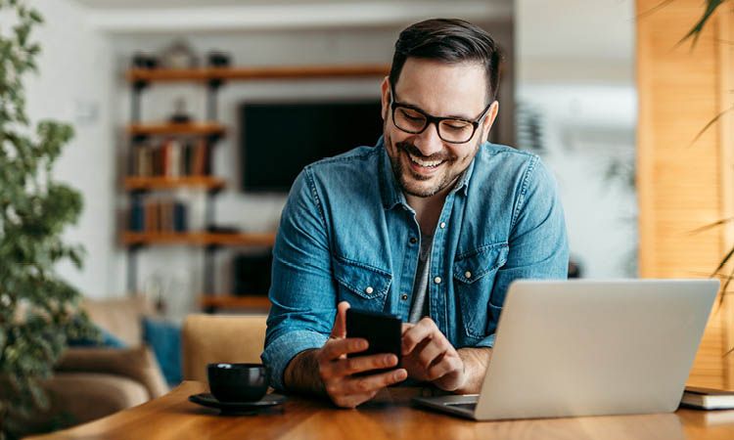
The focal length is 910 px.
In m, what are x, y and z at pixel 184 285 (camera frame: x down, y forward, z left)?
(0.45, 6.31, 1.26)

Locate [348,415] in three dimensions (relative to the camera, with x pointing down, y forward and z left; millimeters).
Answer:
(255, 1191, 24)

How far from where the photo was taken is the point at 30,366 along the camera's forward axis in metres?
3.18

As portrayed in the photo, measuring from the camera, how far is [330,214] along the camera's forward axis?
1.65 m

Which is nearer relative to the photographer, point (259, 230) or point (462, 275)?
point (462, 275)

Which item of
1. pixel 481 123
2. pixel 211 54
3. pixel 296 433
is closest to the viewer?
pixel 296 433

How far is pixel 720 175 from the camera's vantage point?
439cm

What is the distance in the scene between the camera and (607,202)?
4922mm

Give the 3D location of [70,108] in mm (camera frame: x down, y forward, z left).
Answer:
(-709, 5766, 1874)

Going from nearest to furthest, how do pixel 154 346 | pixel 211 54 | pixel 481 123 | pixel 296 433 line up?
pixel 296 433 → pixel 481 123 → pixel 154 346 → pixel 211 54

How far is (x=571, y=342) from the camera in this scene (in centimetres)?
113

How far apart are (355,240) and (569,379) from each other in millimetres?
582

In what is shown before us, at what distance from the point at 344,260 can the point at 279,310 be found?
150 mm

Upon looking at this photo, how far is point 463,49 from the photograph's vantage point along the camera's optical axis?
1601 mm

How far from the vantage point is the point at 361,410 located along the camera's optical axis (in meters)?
1.23

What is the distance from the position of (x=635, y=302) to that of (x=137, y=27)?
541 cm

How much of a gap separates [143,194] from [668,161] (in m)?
3.64

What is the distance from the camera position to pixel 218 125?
6.14 meters

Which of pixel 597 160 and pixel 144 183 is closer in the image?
pixel 597 160

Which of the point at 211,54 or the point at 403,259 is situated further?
the point at 211,54

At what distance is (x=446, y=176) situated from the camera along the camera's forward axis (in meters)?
1.63

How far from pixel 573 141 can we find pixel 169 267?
2.95 metres

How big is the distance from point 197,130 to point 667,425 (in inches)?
208
